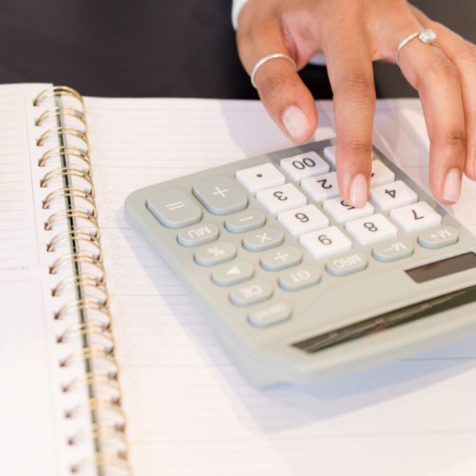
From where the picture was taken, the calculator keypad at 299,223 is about 33.2 centimeters away.
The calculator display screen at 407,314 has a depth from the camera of 30.5 centimeters.
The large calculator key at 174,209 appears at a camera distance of 33.5 centimeters.
